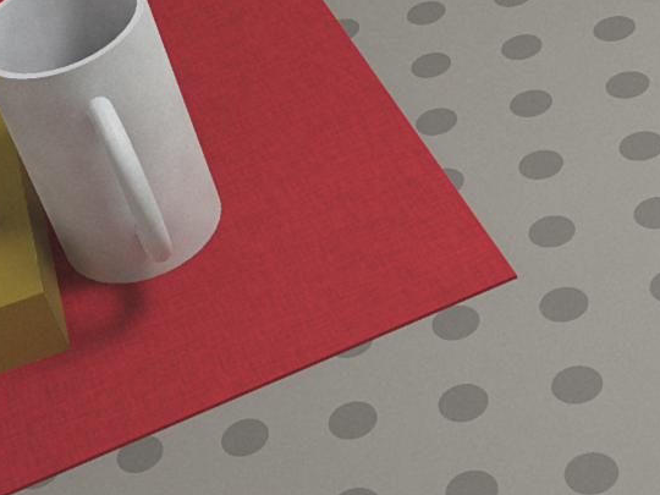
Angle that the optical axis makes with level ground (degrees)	41
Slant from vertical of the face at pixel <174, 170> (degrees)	0
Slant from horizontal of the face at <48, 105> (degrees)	90
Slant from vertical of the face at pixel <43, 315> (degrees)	0
